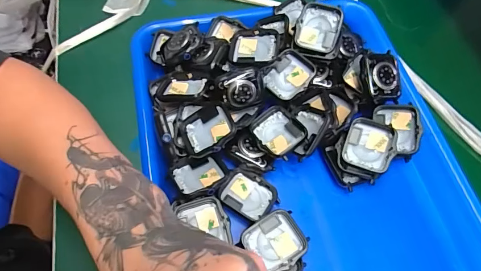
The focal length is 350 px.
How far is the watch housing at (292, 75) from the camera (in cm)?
31.2
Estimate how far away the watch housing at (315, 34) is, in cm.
32.1
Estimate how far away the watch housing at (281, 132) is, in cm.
30.1
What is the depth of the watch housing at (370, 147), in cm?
29.2
